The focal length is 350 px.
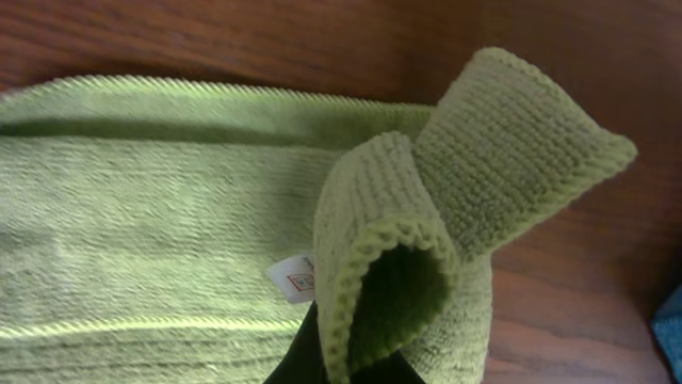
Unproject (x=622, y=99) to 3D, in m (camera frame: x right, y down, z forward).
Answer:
(0.147, -0.047, 0.177)

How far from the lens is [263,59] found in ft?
0.463

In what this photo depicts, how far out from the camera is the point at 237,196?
14.4cm

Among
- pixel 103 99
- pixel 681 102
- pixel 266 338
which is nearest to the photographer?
pixel 103 99

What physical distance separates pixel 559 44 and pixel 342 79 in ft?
0.362

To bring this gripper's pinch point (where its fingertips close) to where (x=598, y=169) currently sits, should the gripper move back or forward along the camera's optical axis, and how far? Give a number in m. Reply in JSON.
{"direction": "back", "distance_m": 0.024}

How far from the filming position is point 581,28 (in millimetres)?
168

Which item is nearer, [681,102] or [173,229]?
[173,229]

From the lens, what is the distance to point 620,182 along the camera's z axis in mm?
182

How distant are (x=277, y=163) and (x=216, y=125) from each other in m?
0.029

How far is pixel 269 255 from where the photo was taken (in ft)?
0.489

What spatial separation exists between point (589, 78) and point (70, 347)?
0.264m

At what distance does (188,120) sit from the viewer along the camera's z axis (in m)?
0.138

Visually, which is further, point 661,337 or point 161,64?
point 661,337

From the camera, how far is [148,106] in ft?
0.441

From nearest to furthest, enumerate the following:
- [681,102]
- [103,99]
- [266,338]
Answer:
1. [103,99]
2. [266,338]
3. [681,102]

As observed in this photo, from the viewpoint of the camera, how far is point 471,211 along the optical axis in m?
0.083

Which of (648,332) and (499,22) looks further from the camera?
(648,332)

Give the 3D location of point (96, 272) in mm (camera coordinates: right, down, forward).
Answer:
(-96, 33, 136)

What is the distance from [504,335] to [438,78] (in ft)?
0.437

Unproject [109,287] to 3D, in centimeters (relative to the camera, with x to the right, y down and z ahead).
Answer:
(-9.2, 3.9, 13.8)

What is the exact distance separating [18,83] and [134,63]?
0.132 ft

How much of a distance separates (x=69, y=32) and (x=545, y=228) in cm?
22.5

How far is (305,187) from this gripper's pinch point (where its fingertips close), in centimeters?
6.7

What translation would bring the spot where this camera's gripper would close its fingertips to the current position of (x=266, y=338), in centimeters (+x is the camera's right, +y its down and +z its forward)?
(-3.1, 3.1, 5.7)

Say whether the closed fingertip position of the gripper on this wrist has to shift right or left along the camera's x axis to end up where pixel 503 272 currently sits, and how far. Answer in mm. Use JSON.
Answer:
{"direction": "right", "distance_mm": 83}

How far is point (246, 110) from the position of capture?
0.465 ft
